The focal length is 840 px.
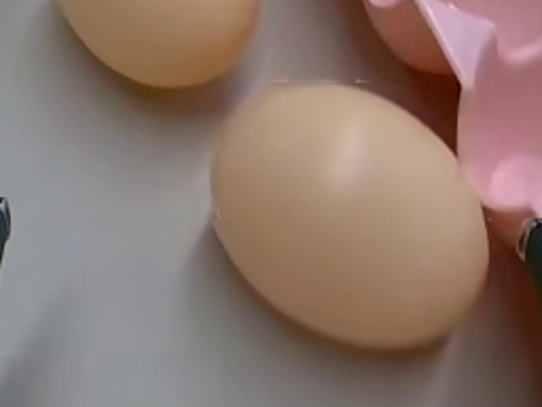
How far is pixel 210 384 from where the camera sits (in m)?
0.132

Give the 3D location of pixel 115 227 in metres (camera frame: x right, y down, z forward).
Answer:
(-0.027, 0.004, 0.143)

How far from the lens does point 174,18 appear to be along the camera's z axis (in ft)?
0.463

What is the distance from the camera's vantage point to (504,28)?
0.169 meters

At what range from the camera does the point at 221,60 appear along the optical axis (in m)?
0.150

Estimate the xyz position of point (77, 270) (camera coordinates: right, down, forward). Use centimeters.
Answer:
(-3.2, 1.1, 13.7)

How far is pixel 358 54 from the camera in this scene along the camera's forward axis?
0.182m

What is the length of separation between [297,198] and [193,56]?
3.6 centimetres

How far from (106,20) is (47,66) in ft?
0.076

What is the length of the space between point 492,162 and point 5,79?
9.0 cm

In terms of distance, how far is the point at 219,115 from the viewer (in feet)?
0.533

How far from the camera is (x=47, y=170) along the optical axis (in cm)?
14.6

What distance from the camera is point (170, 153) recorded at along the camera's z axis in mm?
155

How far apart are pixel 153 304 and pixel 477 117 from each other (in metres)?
0.062

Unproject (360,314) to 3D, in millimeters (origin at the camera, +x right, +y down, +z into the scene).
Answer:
(13, 17, 128)

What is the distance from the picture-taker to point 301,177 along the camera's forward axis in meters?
0.127
